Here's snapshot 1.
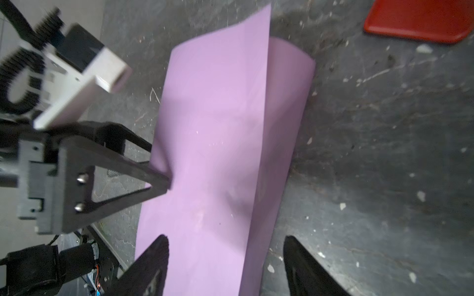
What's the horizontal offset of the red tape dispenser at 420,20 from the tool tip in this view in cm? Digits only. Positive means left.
-13.8
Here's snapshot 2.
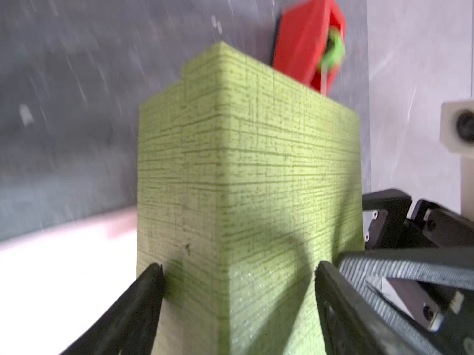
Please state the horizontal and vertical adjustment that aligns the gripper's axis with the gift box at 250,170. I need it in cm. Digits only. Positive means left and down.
(-0.4, -5.2)
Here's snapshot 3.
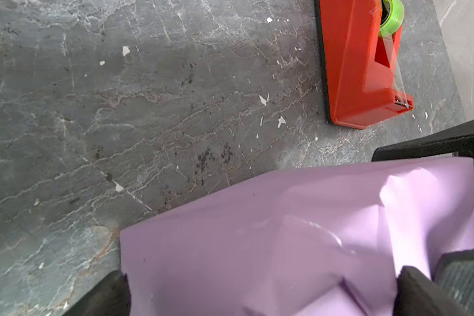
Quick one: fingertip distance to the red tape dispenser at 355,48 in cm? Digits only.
24.1
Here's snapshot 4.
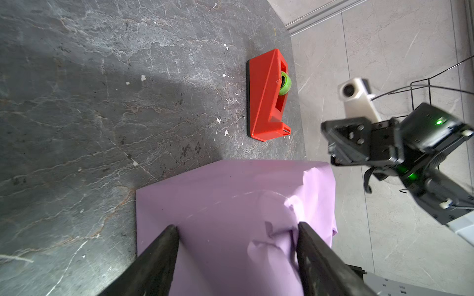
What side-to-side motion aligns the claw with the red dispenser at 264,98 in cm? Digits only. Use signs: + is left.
-5.5
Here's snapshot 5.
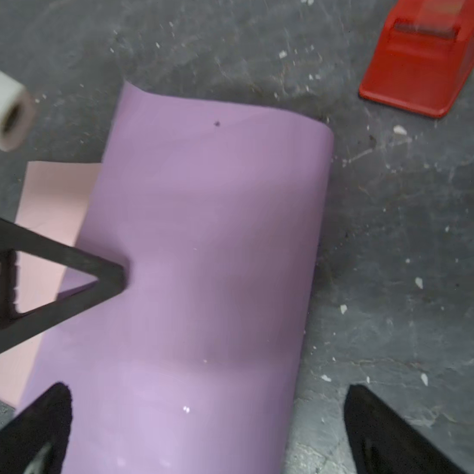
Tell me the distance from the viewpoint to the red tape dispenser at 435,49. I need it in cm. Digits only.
16.5
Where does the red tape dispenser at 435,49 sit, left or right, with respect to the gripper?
right
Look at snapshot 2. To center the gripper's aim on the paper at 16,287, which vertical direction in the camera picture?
down
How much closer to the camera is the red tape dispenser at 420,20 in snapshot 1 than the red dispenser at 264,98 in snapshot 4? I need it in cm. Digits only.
18.7
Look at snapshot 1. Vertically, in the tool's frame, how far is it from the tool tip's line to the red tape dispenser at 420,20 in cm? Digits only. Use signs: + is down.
-11.0
